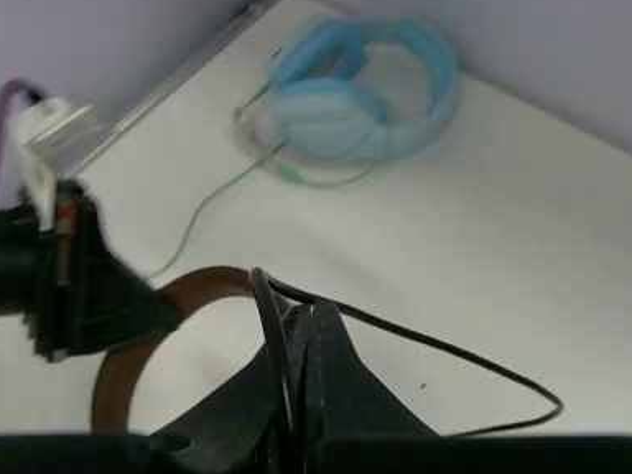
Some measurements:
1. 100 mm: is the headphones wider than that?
Yes
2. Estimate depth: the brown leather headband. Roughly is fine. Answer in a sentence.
The depth is 443 mm.
